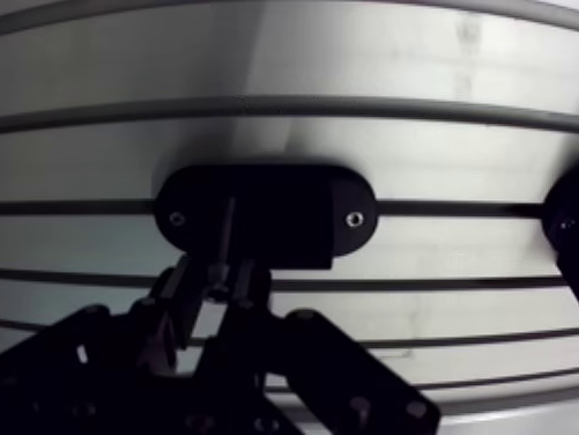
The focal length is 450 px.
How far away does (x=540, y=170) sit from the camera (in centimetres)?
19.3

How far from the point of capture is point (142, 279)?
244 mm

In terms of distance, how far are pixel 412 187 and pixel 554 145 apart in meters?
0.076

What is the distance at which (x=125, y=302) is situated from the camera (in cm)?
25.0

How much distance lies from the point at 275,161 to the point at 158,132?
54 mm

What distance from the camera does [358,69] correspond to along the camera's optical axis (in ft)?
0.561

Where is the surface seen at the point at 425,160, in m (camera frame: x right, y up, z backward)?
(0.062, 0.026, -0.193)

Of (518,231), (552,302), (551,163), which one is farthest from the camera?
(552,302)

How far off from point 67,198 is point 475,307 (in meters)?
0.237

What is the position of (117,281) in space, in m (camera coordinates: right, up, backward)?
(-0.101, -0.037, -0.245)

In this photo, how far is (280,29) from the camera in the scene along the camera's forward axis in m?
0.163

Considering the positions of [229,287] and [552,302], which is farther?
[552,302]

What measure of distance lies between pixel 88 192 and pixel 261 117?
9.7 centimetres

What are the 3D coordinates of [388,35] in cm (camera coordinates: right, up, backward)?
(3.9, 7.2, -16.2)

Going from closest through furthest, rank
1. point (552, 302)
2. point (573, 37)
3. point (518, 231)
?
point (573, 37), point (518, 231), point (552, 302)

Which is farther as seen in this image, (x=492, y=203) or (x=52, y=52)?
(x=492, y=203)

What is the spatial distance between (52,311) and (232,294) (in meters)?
0.182

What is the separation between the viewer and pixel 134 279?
244 millimetres

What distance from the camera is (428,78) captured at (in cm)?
17.1

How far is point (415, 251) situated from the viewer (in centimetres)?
22.2

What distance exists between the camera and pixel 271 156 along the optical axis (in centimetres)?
19.6

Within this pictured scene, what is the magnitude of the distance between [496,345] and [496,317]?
0.098 ft

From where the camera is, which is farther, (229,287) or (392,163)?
(392,163)
